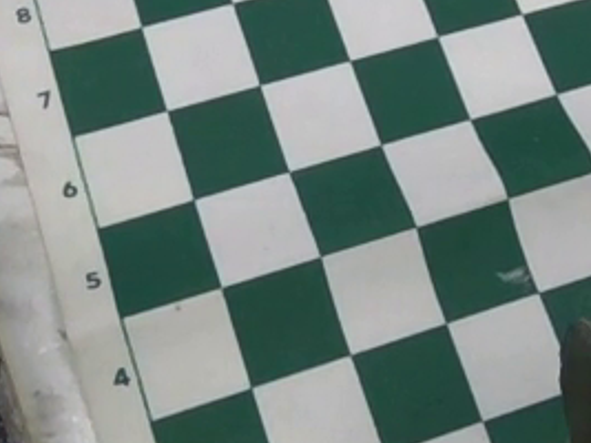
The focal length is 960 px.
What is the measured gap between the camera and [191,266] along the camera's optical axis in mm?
349

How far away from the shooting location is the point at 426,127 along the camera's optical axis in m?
0.370

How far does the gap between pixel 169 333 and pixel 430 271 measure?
0.097 metres

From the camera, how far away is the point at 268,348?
1.122ft

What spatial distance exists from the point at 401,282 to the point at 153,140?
0.350ft

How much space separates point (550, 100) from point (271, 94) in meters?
0.110

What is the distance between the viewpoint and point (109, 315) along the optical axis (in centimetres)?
34.2

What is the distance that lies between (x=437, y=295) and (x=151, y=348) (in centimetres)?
10.5

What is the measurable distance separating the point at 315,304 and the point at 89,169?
9.8 centimetres

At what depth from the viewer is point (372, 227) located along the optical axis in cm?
35.6

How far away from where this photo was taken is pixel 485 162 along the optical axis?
0.366m

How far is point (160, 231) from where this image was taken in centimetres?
35.2

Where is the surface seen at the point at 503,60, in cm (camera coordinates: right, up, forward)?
(8.3, 6.4, 38.0)

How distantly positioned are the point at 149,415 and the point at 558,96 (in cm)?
19.8

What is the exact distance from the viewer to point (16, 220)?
13.86 inches

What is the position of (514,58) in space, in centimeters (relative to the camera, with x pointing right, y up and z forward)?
(8.7, 6.5, 38.0)

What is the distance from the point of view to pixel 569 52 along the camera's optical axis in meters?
0.383

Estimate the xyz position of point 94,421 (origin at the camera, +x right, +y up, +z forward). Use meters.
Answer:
(-0.069, -0.069, 0.331)
